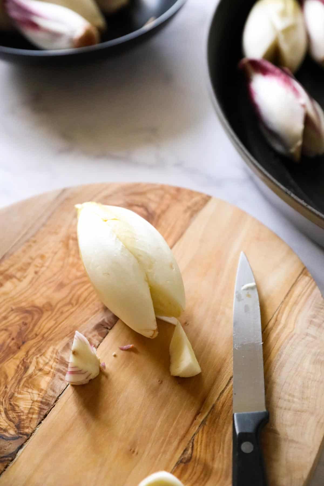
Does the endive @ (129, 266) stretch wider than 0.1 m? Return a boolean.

False

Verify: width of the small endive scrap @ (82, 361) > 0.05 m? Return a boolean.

False

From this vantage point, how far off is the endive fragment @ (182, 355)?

Around 0.425 m.

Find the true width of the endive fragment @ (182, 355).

Around 0.015 m.

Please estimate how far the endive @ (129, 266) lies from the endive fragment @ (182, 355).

Around 0.064 m.

